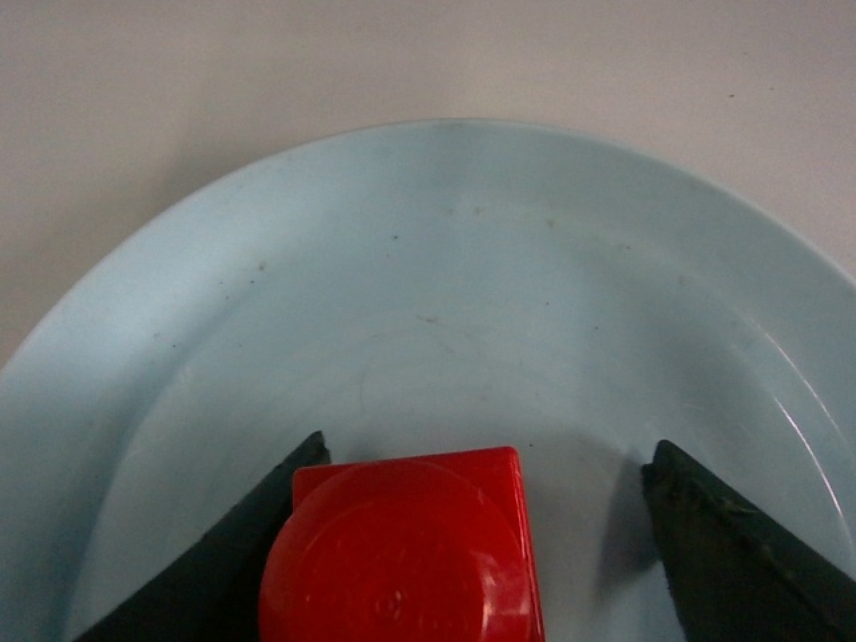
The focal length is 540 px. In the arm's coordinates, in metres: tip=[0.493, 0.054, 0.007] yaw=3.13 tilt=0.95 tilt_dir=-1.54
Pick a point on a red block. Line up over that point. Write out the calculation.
Red block: pixel (401, 555)
Going straight down, the gripper lands at: (487, 456)
Gap right in the picture ≈ -0.011 m
Gap up in the picture ≈ -0.019 m
Picture right, in the arm's axes = (cos(yaw), sin(yaw)) = (cos(3.13), sin(3.13)) = (-1.000, 0.012)
Picture up, in the arm's axes = (-sin(yaw), cos(yaw)) = (-0.012, -1.000)
Move = gap right × picture right + gap up × picture up = -0.011 × (-1.000, 0.012) + (-0.019) × (-0.012, -1.000) = (0.011, 0.019) m
New position = tip + move = (0.493, 0.054) + (0.011, 0.019) = (0.504, 0.073) m
Length of the move = √(0.011² + 0.019²) = 0.022 m
Lined up already (within 0.02 m)? 0.022 ≥ 0.02, so no
